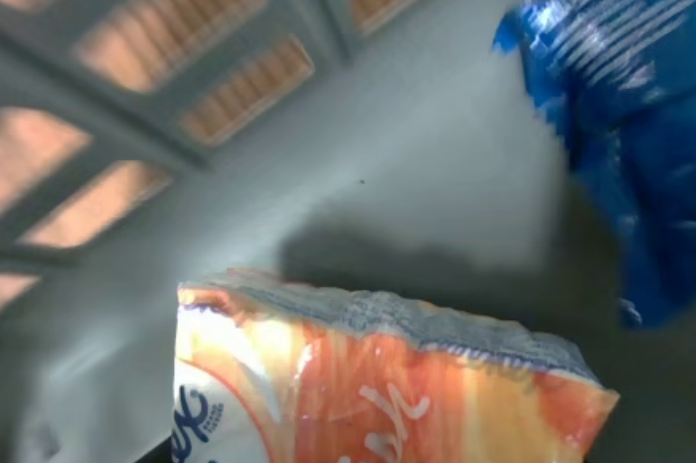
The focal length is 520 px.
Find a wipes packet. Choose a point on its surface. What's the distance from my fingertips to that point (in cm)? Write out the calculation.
Where the fingertips would meet: pixel (352, 451), depth ≈ 9.5 cm
Wipes packet: pixel (390, 419), depth ≈ 7.1 cm
Forward = object depth - fingertip depth = 7.1 - 9.5 = -2.4 cm
Right of the fingertips ≈ 0.6 cm
Down from the fingertips ≈ -1.3 cm
Total distance = sqrt(forward^2 + right^2 + down^2) = sqrt((-2.4)^2 + 0.6^2 + (-1.3)^2) = 2.8 cm
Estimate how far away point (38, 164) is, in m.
0.081
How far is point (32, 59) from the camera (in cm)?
6.5
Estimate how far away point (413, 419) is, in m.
0.070
